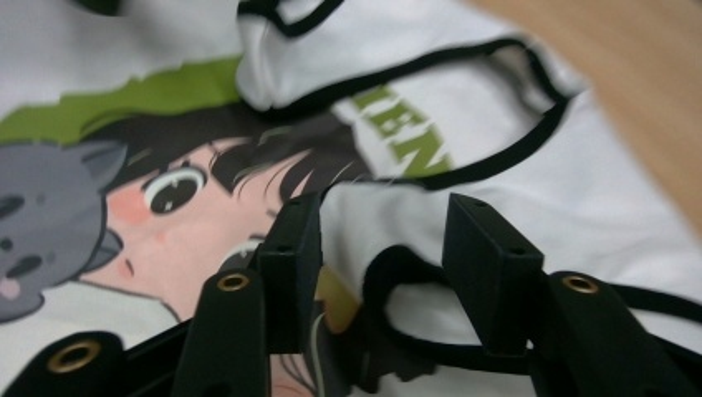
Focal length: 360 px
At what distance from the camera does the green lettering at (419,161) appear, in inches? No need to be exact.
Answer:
6 in
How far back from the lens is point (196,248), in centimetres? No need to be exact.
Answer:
13 cm
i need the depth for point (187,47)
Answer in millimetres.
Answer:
176 mm
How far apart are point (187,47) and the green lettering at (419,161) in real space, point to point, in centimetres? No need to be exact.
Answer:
13 cm
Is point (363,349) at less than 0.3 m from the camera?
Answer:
yes
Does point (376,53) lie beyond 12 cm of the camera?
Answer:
yes
